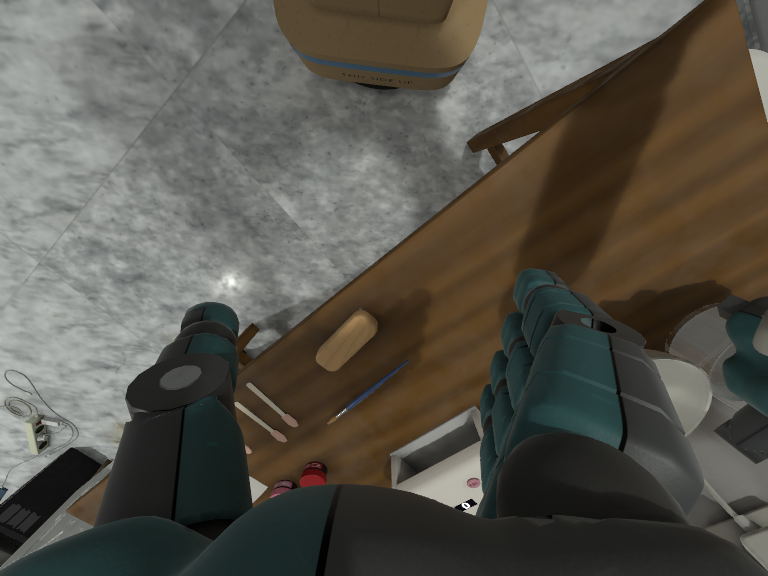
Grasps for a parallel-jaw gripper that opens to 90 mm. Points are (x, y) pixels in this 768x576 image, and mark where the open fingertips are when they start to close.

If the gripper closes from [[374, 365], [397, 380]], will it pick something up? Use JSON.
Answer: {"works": false, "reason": "slips"}

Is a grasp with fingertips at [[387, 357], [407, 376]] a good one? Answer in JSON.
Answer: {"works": false, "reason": "slips"}

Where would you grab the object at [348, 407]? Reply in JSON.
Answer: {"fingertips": [[352, 386], [373, 401]]}

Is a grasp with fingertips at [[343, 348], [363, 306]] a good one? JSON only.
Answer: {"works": false, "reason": "finger_hits_object"}

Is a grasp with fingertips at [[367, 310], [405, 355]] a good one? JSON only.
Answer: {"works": false, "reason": "finger_hits_object"}

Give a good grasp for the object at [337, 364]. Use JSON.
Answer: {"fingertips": [[328, 309], [368, 354]]}

